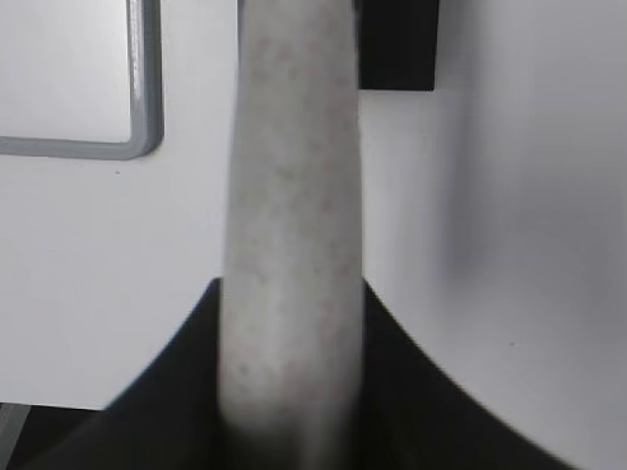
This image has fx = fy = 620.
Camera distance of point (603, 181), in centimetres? Approximately 25.9 cm.
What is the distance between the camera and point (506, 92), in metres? Approximately 0.250 m.
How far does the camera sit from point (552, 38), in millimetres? Approximately 242 mm.
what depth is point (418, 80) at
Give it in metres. Approximately 0.249 m.
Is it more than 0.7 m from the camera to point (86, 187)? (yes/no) No.
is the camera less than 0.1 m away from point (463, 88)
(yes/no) No.
